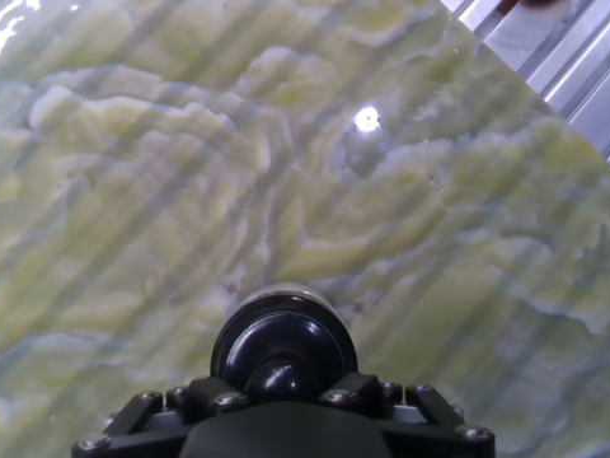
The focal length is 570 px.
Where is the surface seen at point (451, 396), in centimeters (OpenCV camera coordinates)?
(9.3, 10.6, 36.7)

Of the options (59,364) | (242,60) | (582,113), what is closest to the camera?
(59,364)

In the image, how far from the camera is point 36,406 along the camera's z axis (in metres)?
0.337

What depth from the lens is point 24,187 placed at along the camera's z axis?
344mm

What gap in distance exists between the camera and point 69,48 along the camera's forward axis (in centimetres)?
35.3

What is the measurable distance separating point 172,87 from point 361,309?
18.4 cm

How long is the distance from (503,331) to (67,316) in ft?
0.891

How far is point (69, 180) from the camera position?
0.347 m

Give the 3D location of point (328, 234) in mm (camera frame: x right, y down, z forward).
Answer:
(15, 4, 364)

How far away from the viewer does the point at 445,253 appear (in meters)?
0.373

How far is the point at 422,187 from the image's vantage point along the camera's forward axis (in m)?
0.374

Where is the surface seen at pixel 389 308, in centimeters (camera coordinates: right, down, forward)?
(5.4, 5.0, 36.6)

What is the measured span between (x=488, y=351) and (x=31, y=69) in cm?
33.6

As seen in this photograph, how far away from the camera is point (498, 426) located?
36.9cm

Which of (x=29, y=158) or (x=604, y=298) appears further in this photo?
(x=604, y=298)

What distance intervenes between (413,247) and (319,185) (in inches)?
2.86

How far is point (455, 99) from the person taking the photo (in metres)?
0.380

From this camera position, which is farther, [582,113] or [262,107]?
[582,113]

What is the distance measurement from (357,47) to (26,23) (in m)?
0.207

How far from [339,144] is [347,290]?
0.094 m

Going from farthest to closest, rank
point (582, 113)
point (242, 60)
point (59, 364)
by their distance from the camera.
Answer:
1. point (582, 113)
2. point (242, 60)
3. point (59, 364)

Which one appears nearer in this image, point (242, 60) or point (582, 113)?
point (242, 60)

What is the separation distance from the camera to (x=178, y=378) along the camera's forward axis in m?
0.347
